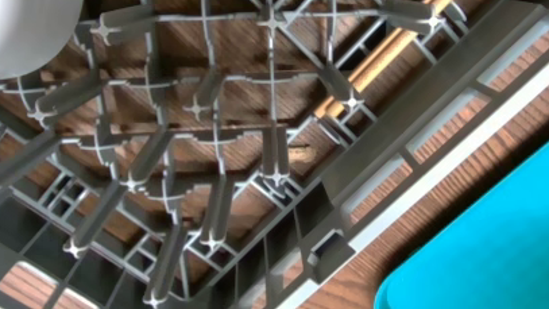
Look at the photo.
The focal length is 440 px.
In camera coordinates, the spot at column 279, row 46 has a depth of 11.2 inches.
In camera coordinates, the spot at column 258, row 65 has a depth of 11.5 inches.
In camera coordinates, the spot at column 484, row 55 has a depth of 9.7 inches.
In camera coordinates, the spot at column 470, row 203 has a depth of 13.3 inches.
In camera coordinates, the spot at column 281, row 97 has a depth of 11.8 inches.
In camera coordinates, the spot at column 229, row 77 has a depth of 11.3 inches.
